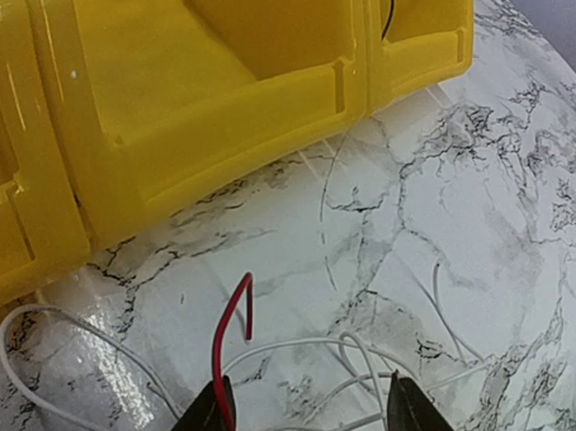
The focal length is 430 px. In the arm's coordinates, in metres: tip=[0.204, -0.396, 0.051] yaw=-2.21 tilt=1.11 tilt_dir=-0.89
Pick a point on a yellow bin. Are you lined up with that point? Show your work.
Yellow bin: pixel (199, 15)
Spot straight below the gripper: (256, 411)
Gap right in the image: about -0.045 m
Gap up in the image: about 0.182 m
Image right, in the arm's axes = (cos(yaw), sin(yaw)) = (cos(-2.21), sin(-2.21)) = (-0.597, -0.803)
Image up, in the arm's axes = (-sin(yaw), cos(yaw)) = (0.803, -0.597)
Move = gap right * image right + gap up * image up = -0.045 * (-0.597, -0.803) + 0.182 * (0.803, -0.597) = (0.173, -0.073) m
Target = tip + move = (0.204, -0.396) + (0.173, -0.073) = (0.377, -0.469) m
Distance to move = sqrt(0.173^2 + (-0.073)^2) = 0.188 m
Lined up (within 0.02 m)? 0.188 >= 0.02, so no
